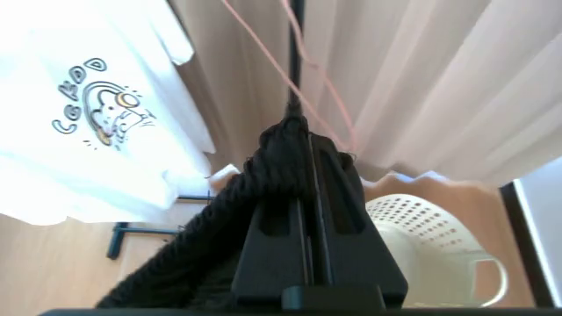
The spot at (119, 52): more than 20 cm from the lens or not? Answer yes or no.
yes
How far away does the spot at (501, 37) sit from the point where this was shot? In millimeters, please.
Estimated at 607 mm.
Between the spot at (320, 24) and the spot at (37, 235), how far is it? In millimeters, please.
Straight line: 1517 mm.
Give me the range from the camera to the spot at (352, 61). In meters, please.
Somewhere near 0.706 m.
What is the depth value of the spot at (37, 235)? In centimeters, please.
The camera is 129.3 cm from the spot at (37, 235).
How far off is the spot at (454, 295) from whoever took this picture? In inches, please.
36.5 in or so.
